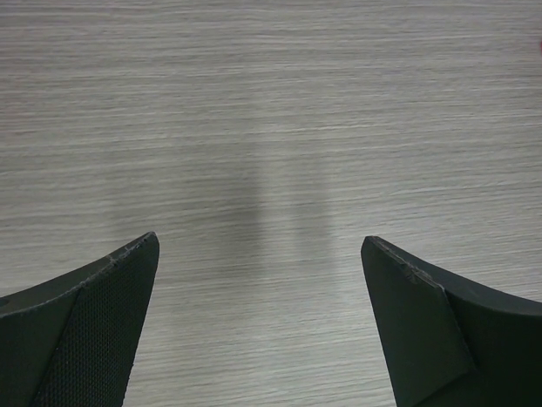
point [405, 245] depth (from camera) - 25.3 centimeters
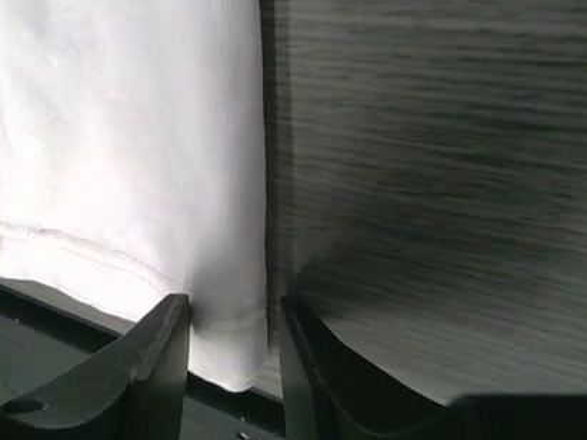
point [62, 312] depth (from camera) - 22.0 centimeters
